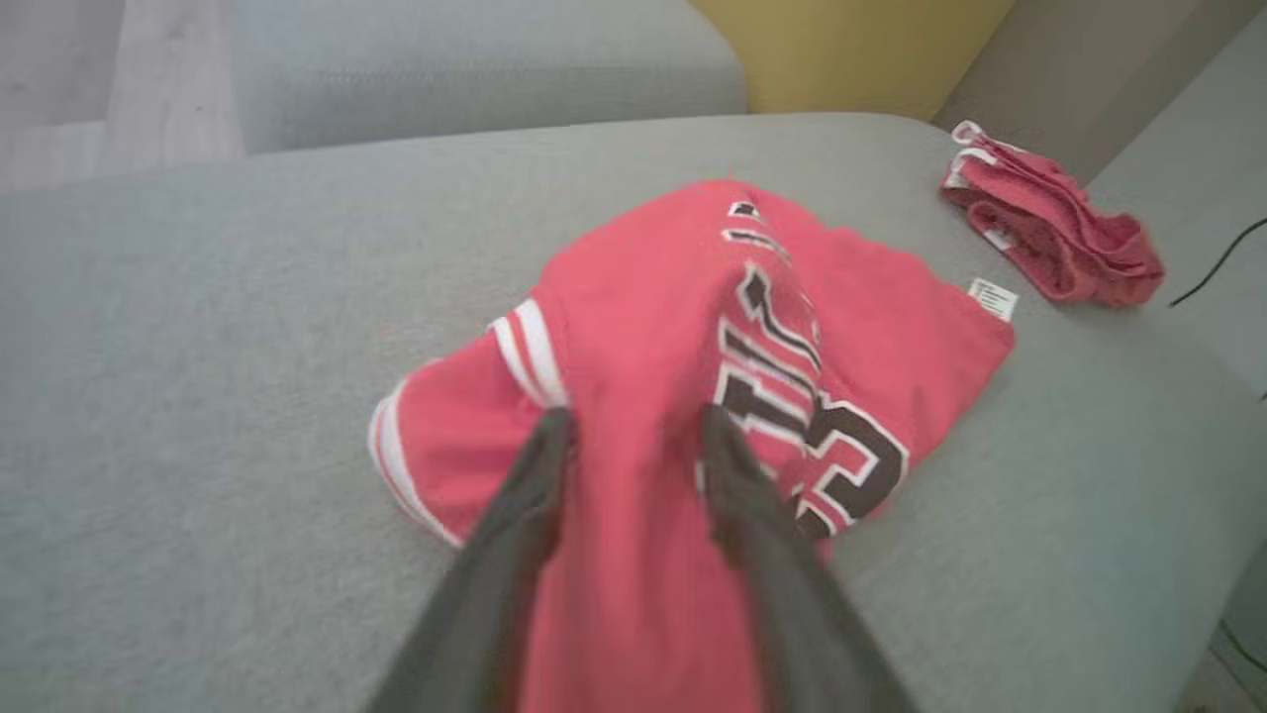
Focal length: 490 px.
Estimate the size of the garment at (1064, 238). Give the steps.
Real size ≈ 18.5 cm
Endpoints: (953, 160), (1149, 298)
Apparent size = √((1149 - 953)² + (298 - 160)²) = 240 px
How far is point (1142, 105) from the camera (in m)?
0.643
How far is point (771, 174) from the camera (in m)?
0.356
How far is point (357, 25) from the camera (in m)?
0.422
